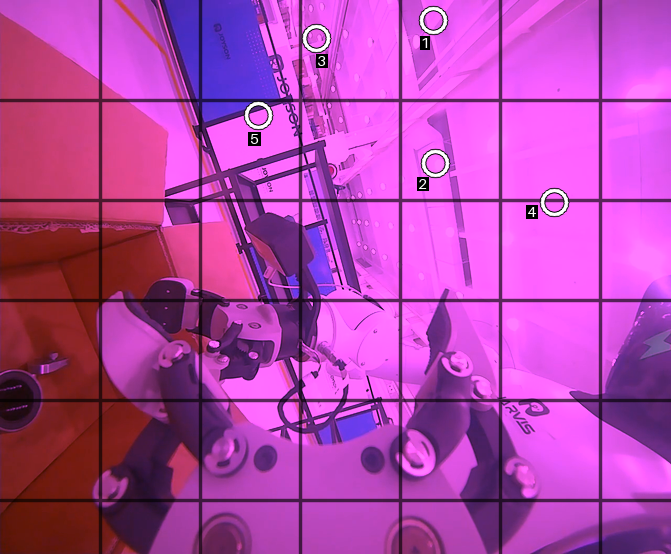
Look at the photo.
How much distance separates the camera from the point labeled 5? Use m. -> 2.64
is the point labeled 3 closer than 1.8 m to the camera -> no
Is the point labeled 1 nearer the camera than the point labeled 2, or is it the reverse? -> point labeled 1
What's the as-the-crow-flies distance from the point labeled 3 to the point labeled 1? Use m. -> 1.97
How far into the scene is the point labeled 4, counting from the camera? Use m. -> 3.49
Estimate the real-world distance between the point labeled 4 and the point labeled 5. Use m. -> 4.24
